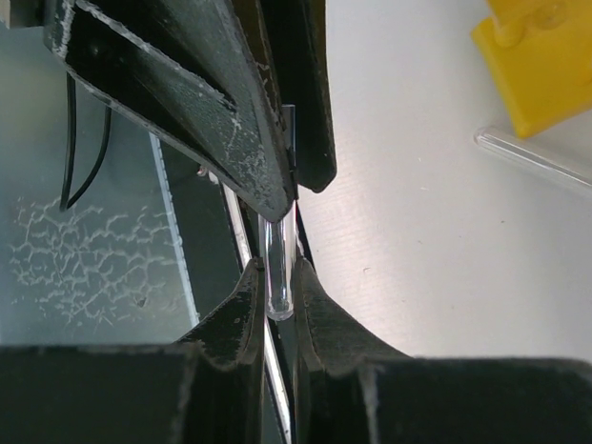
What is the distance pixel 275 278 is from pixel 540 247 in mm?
198

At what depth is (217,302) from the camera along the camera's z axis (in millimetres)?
355

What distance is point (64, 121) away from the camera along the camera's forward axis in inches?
18.09

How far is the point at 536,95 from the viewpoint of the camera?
23.9cm

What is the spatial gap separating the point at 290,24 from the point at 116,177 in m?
0.35

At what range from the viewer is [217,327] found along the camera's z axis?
0.280 ft

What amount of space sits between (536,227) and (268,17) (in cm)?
21.3

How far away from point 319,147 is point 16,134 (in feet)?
1.73

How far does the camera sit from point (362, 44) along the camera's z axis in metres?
0.30

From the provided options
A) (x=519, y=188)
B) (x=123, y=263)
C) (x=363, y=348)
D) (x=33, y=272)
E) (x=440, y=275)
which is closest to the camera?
(x=363, y=348)

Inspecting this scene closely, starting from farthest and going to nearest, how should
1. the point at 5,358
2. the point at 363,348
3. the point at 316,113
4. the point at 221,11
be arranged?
the point at 316,113 → the point at 221,11 → the point at 363,348 → the point at 5,358

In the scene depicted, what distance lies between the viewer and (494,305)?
0.26m

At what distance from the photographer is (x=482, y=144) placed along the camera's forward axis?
10.39 inches

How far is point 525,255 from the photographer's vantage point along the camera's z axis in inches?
9.98

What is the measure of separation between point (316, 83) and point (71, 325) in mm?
444

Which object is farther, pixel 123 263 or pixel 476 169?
pixel 123 263

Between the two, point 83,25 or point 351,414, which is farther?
point 83,25

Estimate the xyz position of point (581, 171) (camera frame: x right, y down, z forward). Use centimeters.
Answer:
(16.6, -2.9, 24.0)

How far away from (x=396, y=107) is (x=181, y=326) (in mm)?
263

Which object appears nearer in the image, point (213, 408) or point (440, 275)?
point (213, 408)

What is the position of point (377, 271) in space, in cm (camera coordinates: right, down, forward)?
(5.8, 3.5, 29.6)

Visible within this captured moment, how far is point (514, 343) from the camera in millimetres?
256

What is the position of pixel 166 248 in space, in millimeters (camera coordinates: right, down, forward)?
(-122, 25, 383)
